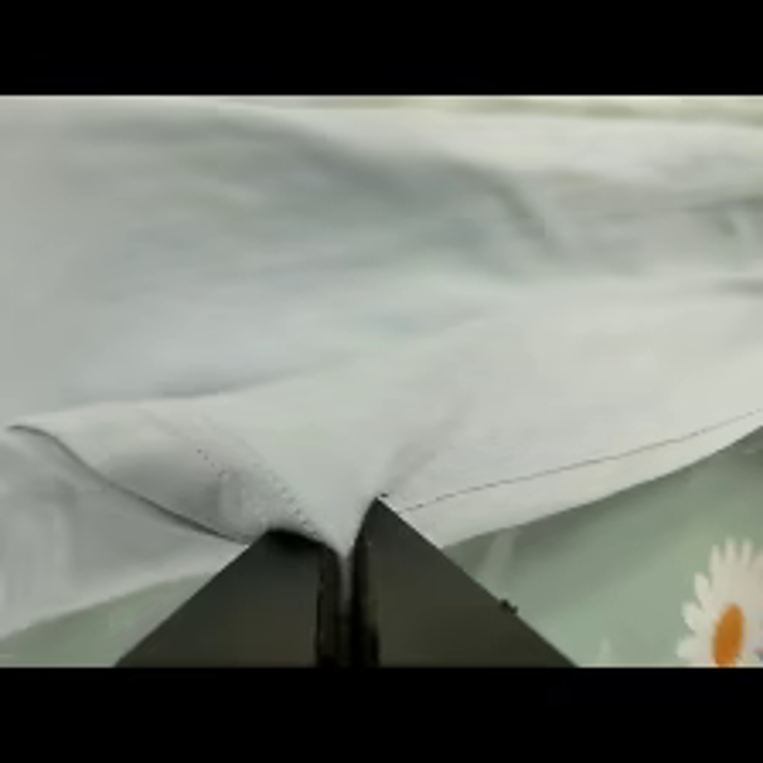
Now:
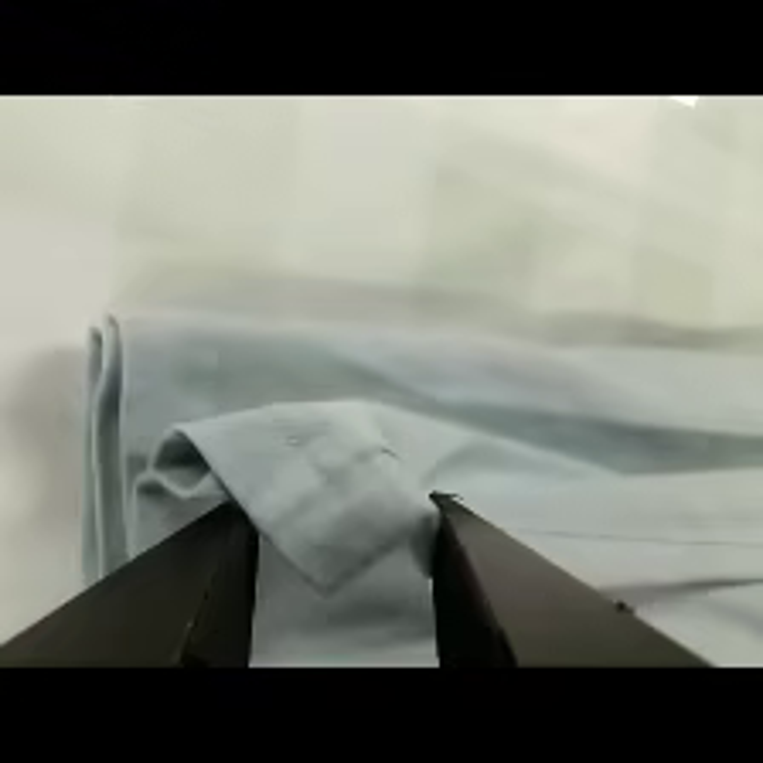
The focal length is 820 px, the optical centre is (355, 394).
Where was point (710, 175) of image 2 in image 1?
out of view
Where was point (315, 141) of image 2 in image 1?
out of view
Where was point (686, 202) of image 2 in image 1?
out of view
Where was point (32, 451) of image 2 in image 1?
out of view
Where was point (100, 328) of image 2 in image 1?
out of view
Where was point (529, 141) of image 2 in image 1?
out of view
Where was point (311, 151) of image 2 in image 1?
out of view
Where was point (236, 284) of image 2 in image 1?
out of view
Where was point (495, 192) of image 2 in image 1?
out of view
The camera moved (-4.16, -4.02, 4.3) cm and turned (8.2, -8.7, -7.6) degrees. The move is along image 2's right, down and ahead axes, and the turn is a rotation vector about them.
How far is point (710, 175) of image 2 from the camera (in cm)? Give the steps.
Same point in image 1: out of view, so can't triangulate
Estimated depth ≈ 27.3 cm
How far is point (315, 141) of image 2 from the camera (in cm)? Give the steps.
Same point in image 1: out of view, so can't triangulate
Estimated depth ≈ 20.3 cm
